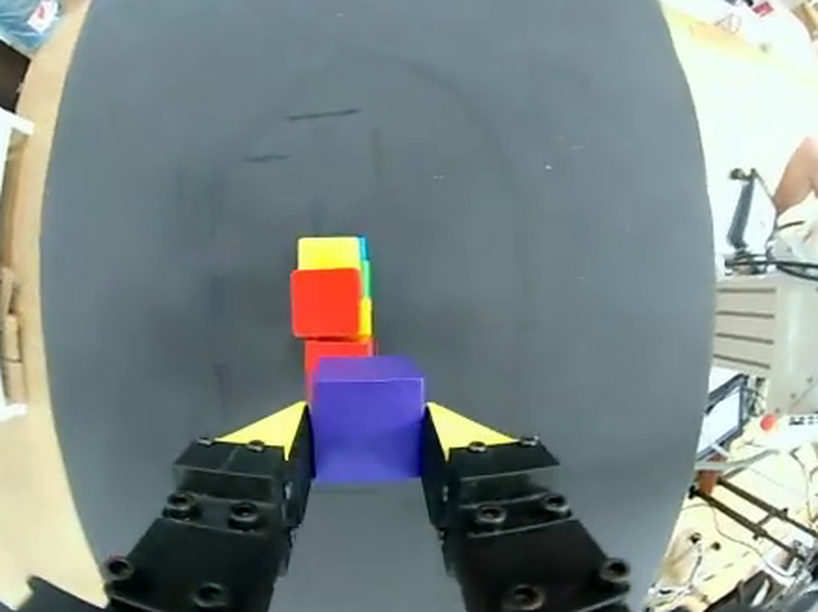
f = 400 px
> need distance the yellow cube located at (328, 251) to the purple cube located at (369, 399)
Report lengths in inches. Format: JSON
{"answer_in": 4.6}
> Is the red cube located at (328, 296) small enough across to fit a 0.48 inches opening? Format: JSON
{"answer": false}
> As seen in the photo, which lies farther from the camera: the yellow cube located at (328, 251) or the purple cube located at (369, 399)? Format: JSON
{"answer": "yellow cube"}
